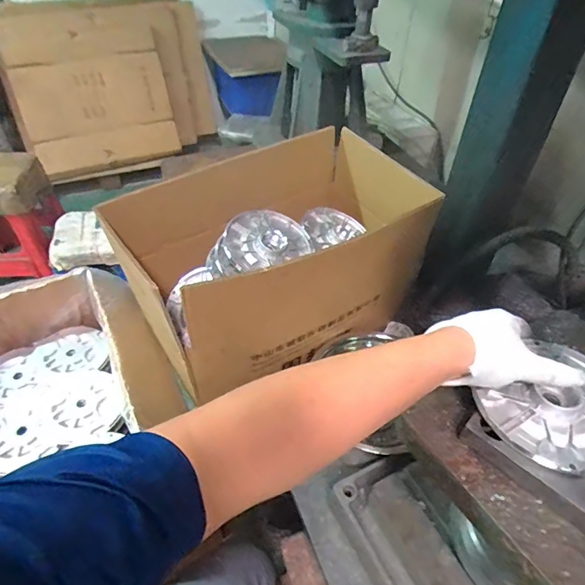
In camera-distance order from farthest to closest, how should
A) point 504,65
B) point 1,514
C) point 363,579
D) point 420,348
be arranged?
point 504,65
point 363,579
point 420,348
point 1,514

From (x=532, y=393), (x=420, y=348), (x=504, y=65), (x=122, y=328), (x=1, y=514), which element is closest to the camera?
(x=1, y=514)

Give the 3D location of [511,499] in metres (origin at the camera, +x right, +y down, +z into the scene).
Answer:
(0.181, 0.171, 0.377)

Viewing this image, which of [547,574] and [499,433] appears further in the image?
[499,433]

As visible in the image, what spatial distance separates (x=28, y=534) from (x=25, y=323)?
0.72m

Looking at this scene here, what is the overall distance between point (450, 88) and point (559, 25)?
1.03 metres

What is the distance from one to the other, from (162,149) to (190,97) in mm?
318

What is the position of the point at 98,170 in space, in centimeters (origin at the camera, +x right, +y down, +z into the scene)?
(-99.3, -62.5, 234.0)

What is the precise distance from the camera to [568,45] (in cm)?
64.5

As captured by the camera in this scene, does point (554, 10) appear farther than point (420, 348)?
Yes

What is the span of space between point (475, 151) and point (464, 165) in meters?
0.03

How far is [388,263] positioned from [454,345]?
0.37 m

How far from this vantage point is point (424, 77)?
165.7 centimetres

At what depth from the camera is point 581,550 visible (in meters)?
0.35

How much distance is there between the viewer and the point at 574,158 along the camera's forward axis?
3.593 ft

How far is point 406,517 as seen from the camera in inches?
22.91

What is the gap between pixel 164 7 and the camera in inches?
86.58

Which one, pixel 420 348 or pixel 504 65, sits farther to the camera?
pixel 504 65

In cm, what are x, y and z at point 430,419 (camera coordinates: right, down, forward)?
(13.1, 12.0, 43.2)

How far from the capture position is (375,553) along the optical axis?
587 mm

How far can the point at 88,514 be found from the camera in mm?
250

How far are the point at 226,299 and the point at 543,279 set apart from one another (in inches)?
28.26

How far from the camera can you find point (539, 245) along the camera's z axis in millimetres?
946
